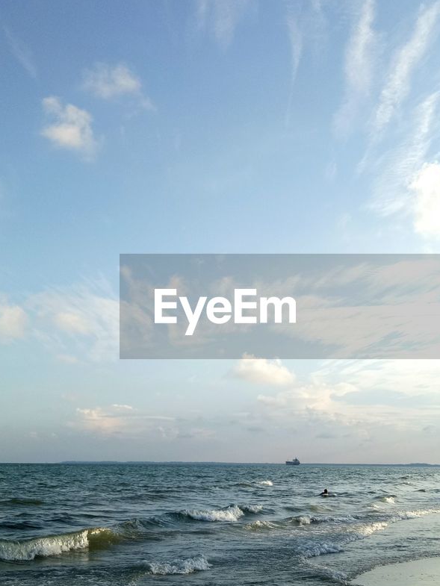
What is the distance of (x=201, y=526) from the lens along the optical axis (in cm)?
2639

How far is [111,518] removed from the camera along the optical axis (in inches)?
1119

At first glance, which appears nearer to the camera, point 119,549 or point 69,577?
point 69,577

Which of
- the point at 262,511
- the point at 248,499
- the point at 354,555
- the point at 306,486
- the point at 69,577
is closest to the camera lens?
the point at 69,577

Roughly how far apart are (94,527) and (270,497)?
25.6 meters

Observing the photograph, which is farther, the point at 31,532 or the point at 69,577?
the point at 31,532

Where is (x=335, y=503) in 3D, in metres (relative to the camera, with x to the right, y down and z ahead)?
(8.37, 15.42, 40.85)

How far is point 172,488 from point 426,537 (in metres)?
36.9

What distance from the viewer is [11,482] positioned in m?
63.9

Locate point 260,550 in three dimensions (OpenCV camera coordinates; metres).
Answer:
(1.36, 8.74, 18.96)

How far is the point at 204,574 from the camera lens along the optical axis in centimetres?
1476

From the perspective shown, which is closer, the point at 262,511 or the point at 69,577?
the point at 69,577

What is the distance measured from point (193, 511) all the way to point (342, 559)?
15073 mm

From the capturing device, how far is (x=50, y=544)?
62.1ft

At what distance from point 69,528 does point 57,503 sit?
1348 cm

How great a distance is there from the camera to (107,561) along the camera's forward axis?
55.0 ft

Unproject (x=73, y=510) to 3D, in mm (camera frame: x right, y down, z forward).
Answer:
(-8336, 12559, 32425)

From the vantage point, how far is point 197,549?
19147mm

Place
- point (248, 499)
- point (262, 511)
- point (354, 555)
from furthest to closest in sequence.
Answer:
point (248, 499) → point (262, 511) → point (354, 555)

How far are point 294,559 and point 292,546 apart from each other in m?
3.01

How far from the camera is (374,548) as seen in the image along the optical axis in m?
19.0

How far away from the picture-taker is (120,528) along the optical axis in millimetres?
23598

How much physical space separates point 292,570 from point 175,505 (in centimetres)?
2315
